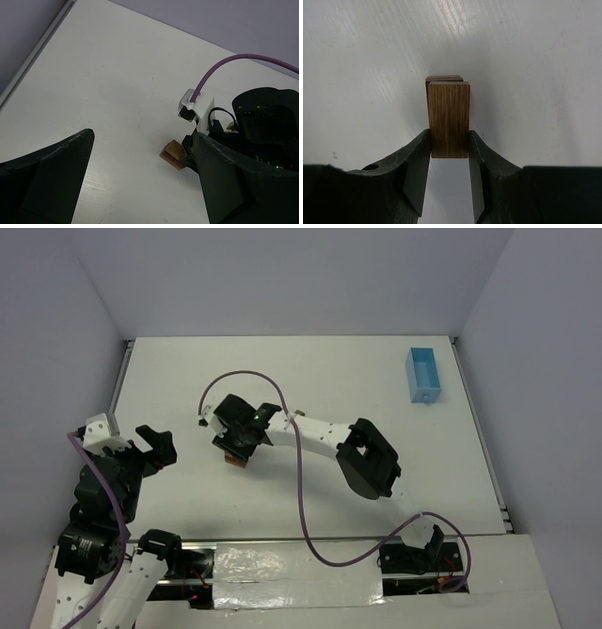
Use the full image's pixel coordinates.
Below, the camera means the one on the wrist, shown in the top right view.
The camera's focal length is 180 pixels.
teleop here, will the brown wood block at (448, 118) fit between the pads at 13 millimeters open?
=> nope
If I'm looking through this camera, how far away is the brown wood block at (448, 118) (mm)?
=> 133 millimeters
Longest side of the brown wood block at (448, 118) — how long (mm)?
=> 69 millimeters
